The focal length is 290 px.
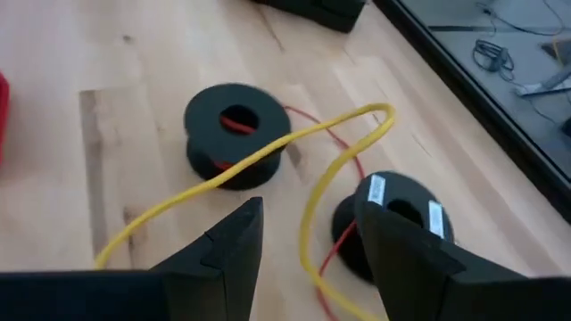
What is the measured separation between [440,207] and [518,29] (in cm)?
335.1

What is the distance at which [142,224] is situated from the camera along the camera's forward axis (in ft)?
0.542

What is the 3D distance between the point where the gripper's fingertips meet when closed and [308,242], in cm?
8.2

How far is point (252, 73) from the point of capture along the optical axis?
0.259 m

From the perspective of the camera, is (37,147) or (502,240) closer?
(37,147)

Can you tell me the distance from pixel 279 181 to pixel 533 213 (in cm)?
23.1

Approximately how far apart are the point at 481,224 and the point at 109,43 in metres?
0.337

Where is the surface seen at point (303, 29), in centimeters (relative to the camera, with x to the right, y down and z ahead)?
(1.9, -14.6, 31.9)

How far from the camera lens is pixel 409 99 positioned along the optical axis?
298 millimetres

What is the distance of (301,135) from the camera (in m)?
0.184

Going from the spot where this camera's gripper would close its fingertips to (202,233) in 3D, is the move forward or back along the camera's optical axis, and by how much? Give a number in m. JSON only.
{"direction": "forward", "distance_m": 0.062}

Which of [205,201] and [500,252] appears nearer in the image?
[205,201]

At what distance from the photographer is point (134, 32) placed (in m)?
0.249

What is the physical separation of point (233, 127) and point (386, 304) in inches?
5.29

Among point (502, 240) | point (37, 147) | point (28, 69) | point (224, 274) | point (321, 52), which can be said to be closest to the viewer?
point (224, 274)

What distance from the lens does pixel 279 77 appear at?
0.265 meters

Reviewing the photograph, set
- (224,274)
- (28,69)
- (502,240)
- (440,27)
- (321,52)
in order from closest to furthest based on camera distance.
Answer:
(224,274) → (28,69) → (502,240) → (321,52) → (440,27)

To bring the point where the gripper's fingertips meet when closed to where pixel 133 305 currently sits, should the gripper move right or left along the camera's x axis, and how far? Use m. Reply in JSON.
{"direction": "left", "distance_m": 0.030}

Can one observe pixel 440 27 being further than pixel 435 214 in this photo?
Yes

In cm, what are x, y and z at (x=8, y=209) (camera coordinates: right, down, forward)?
(-14.9, 2.5, 15.2)

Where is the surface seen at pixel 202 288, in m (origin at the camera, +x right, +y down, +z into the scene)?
(-0.014, 0.021, 0.047)

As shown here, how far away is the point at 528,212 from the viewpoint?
0.251 m

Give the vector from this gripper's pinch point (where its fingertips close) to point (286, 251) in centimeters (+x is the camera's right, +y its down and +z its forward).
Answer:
(-1.1, 3.7, 6.9)

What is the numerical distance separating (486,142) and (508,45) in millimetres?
2754

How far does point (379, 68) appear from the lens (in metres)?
0.315

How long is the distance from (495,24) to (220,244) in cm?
329.9

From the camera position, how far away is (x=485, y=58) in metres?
2.092
